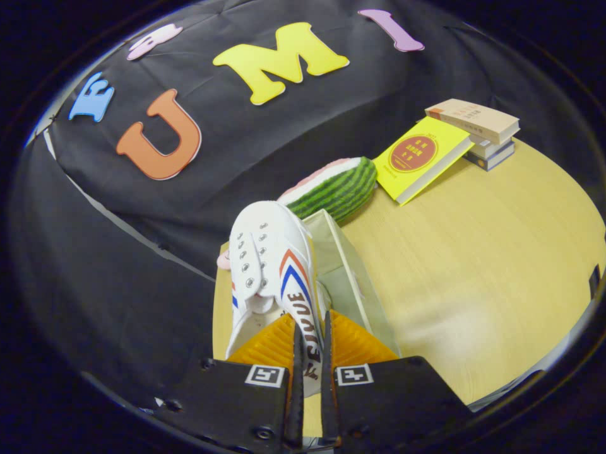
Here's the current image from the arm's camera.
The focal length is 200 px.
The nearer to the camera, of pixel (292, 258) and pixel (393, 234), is pixel (292, 258).
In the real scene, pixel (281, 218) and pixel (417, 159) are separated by 41.3 cm, point to point.
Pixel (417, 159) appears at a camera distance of 40.9 cm.
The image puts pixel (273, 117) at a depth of 54.5 cm.
